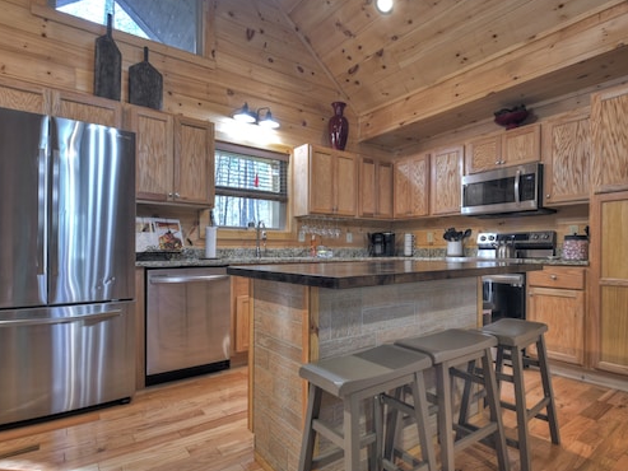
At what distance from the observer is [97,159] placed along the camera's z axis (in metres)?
2.50

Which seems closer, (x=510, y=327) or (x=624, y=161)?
(x=510, y=327)

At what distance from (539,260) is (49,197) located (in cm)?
369

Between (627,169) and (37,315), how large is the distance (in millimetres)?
3915

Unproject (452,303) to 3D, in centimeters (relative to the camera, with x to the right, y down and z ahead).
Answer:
(75, 37, 198)

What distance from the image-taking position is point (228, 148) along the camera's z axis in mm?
3954

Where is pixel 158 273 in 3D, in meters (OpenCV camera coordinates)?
(-1.13, 0.28, 2.88)

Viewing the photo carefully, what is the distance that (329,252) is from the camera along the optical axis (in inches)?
176

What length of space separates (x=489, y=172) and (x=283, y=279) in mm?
2978

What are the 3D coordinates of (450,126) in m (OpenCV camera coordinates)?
(1.59, -1.26, 4.26)

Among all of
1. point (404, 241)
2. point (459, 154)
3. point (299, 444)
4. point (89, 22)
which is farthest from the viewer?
point (404, 241)

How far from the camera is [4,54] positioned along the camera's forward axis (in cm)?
304

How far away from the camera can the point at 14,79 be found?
2795 mm

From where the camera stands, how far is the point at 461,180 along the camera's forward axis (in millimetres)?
3902

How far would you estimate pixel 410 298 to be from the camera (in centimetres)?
179

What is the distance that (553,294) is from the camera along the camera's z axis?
2.90 m

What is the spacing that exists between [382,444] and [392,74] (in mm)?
3748

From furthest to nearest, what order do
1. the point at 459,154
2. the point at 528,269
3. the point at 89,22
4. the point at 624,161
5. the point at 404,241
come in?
the point at 404,241
the point at 459,154
the point at 89,22
the point at 624,161
the point at 528,269

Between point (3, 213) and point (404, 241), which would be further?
point (404, 241)

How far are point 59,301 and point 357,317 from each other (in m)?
1.86

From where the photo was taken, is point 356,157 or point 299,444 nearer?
point 299,444

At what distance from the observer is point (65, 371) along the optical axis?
240cm

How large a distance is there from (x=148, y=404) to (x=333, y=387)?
1941mm
